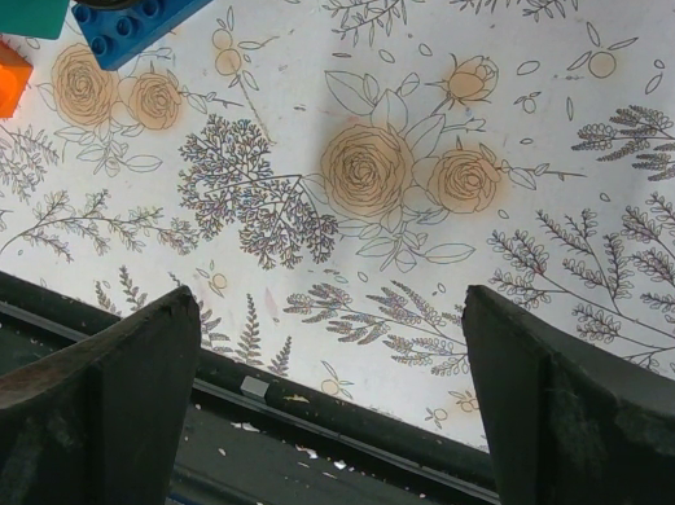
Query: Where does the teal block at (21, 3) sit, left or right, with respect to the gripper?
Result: left
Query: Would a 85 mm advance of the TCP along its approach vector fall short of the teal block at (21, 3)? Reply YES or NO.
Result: YES
